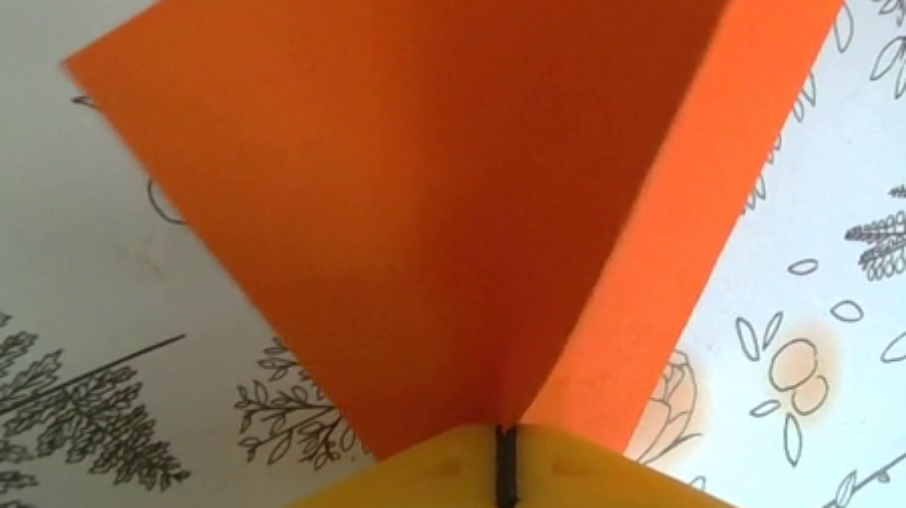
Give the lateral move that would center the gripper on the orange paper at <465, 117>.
Left 5 millimeters
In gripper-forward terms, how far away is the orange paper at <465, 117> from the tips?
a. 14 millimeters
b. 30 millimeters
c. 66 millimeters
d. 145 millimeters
a
